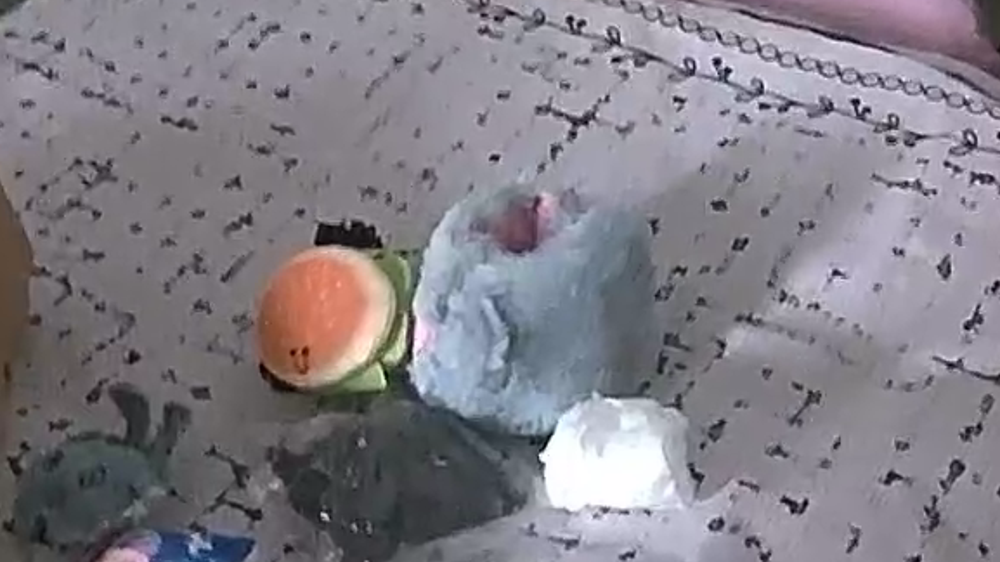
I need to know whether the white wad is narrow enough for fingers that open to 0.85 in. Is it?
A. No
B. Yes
A
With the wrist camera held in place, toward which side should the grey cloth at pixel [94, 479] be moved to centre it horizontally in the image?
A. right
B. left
A
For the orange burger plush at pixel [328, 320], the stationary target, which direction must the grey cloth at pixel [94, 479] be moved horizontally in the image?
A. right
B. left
A
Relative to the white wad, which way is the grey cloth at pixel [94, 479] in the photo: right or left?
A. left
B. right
A
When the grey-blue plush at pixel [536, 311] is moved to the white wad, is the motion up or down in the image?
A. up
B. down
B
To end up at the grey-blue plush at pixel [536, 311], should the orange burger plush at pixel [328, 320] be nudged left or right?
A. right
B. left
A
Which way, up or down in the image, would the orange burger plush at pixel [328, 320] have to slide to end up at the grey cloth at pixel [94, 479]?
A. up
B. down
B
